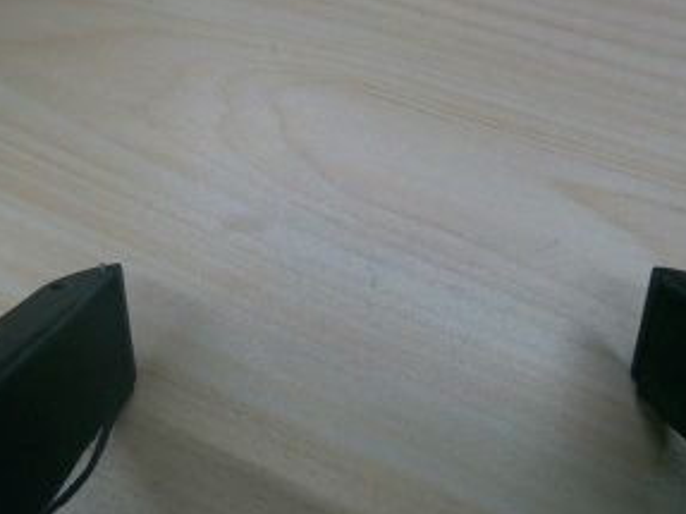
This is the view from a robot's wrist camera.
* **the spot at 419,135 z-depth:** 0.141 m
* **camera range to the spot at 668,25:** 0.159 m
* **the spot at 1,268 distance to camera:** 0.124 m
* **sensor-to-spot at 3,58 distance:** 0.155 m
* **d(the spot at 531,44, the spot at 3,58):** 0.161 m
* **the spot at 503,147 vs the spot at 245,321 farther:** the spot at 503,147
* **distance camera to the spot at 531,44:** 0.156 m
